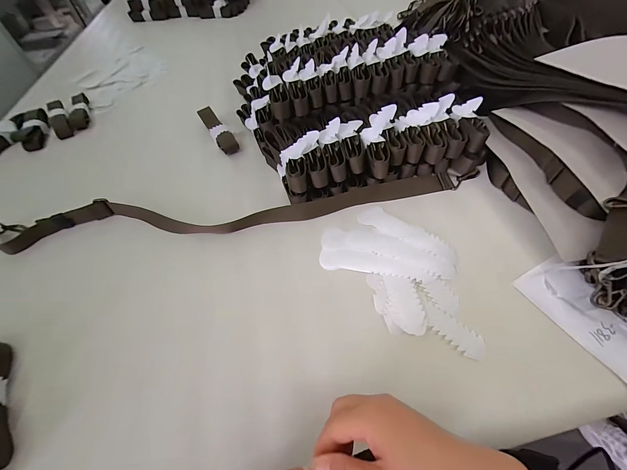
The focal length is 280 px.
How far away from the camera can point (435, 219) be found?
0.502 m

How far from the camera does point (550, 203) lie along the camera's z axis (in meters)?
0.443

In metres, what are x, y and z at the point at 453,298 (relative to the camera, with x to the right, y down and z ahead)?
(0.200, 0.091, 0.403)

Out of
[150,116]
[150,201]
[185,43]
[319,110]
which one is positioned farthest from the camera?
[185,43]

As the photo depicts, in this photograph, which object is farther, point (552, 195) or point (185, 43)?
point (185, 43)

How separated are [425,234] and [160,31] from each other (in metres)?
1.550

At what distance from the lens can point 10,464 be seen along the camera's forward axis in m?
0.324

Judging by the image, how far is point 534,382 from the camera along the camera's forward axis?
335mm

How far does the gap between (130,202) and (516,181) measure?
0.701m

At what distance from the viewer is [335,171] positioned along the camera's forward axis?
513 millimetres

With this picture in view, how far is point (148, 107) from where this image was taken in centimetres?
85.0

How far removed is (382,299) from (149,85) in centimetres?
100.9

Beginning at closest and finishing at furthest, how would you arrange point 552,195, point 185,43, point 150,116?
point 552,195 → point 150,116 → point 185,43

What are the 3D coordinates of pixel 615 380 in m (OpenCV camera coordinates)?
(0.350, 0.169, 0.329)

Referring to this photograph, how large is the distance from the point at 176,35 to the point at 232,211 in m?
1.180

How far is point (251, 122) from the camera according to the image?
68.1 cm

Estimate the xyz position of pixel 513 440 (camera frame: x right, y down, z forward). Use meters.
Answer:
(0.213, 0.220, 0.302)

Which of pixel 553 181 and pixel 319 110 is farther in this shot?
pixel 319 110

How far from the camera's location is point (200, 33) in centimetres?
123.5

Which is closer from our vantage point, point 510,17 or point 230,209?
point 230,209

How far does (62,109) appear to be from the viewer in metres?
0.851

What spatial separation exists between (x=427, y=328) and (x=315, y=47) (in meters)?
0.709

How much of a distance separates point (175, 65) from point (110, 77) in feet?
0.750
